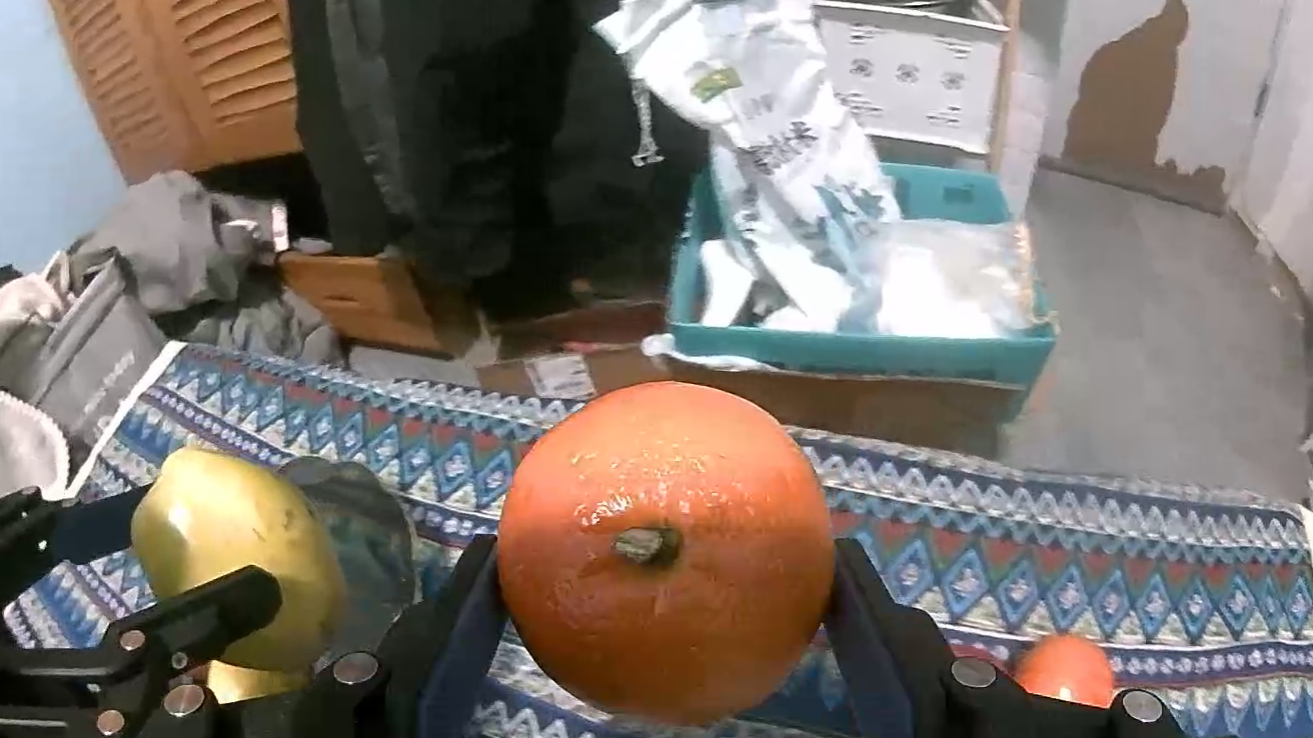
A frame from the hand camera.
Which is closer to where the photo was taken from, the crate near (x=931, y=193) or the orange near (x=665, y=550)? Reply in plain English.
Of the crate near (x=931, y=193) and the orange near (x=665, y=550), nearest the camera position is the orange.
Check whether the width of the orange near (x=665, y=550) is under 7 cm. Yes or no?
yes
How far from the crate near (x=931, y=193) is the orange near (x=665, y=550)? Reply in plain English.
distance from the orange near (x=665, y=550) to the crate near (x=931, y=193) is roughly 681 mm
